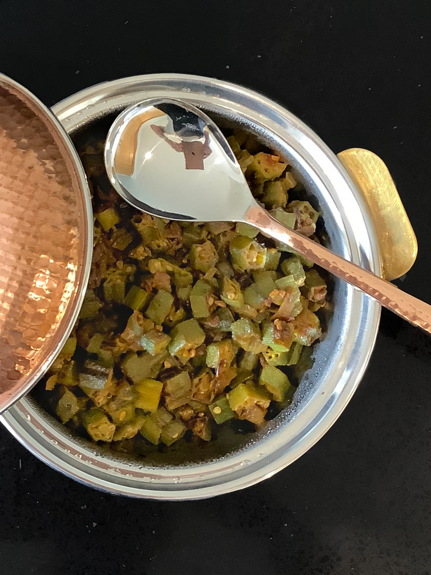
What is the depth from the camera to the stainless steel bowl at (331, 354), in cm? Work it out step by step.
Edge pixels: (185, 73), (185, 499)
Real size across the line of sight ≈ 21.8 cm
Size in pixels = 499 - 73 = 426 px
Focal length ≈ 640 px
Depth = focal length × real size / size in pixels = 640 × 21.8 / 426 = 32.8 cm
